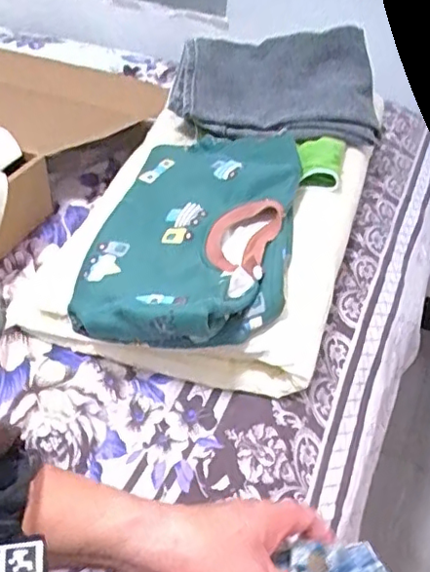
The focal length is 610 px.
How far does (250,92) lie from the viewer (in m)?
0.82

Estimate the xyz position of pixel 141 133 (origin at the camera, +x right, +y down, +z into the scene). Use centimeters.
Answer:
(-10.2, -21.4, 86.8)

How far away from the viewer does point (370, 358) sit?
65.1 centimetres

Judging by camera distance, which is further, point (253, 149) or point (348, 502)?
point (253, 149)

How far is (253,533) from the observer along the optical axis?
378mm

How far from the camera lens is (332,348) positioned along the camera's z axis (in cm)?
64.0

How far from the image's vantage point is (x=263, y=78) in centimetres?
82.5

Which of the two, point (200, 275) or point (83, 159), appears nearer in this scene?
point (200, 275)

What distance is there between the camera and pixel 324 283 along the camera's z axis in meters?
0.63

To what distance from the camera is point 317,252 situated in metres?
0.65

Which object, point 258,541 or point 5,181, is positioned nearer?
point 258,541

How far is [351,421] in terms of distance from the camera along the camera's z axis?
2.005 feet

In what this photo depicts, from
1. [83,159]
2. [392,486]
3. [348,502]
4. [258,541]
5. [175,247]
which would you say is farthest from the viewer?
[392,486]

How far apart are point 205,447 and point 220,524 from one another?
0.19m

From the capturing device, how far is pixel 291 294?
23.03 inches

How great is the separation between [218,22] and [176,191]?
55.4cm

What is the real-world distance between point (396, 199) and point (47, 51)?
725 mm

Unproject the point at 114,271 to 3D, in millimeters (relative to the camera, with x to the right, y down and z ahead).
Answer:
(-99, -14, 607)

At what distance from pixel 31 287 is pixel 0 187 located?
4.49 inches

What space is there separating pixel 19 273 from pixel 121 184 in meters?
0.17

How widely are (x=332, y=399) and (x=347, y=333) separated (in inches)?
3.12

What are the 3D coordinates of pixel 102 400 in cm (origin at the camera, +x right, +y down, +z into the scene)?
(-11.0, 11.3, 60.2)

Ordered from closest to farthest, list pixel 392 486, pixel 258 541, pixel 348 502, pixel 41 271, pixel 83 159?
1. pixel 258 541
2. pixel 348 502
3. pixel 41 271
4. pixel 83 159
5. pixel 392 486
